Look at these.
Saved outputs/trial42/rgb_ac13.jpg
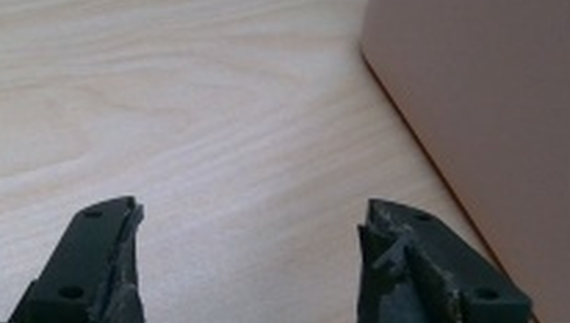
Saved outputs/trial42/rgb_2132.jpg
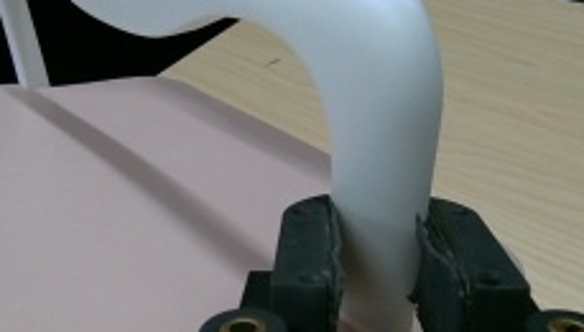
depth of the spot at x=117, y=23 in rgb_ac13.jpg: 7.5in
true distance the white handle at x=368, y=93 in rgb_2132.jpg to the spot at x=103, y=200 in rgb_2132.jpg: 4.1in
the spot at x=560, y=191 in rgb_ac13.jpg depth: 5.8in
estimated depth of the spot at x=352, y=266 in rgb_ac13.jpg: 6.2in
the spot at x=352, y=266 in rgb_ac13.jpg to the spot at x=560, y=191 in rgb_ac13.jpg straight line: 2.0in
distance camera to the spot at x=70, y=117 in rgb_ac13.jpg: 6.5in
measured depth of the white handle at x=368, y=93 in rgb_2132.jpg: 3.3in
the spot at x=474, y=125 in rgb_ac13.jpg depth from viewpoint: 6.6in
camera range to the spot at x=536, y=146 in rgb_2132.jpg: 16.0in
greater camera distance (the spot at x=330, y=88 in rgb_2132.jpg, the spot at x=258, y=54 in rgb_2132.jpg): the spot at x=258, y=54 in rgb_2132.jpg
